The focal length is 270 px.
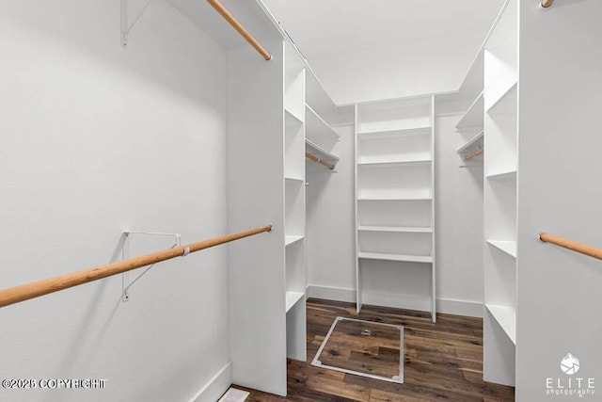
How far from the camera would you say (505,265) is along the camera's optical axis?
1.71 metres

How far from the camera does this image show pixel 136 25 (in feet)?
3.84

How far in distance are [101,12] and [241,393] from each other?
2.04 meters

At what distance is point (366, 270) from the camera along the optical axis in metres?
3.06

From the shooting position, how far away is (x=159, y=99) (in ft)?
4.23

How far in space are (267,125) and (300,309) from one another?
1.34 m

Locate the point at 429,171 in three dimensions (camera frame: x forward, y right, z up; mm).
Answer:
(2820, 1327, 301)

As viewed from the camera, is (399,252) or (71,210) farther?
(399,252)

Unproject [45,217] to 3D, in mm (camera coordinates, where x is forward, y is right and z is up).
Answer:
(852, -797, -50)

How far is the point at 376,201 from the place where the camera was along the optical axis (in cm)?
298

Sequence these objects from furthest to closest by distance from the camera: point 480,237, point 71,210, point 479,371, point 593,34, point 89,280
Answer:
1. point 480,237
2. point 479,371
3. point 593,34
4. point 71,210
5. point 89,280

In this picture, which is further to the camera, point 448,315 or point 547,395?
point 448,315

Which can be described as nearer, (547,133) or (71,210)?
(71,210)

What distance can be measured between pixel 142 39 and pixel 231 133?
684mm

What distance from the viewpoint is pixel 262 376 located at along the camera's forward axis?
1.71 meters

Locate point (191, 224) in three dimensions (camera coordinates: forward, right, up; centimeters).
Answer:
(149, -60, -13)

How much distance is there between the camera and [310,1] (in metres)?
2.23

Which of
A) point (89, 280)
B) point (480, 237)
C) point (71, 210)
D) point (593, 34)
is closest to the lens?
point (89, 280)

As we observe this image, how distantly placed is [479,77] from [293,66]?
1.48 meters

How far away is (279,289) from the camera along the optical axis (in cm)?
168

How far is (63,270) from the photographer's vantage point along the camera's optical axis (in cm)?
90

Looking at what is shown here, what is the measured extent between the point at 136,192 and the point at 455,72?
305 centimetres

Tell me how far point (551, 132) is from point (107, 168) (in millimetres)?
1900
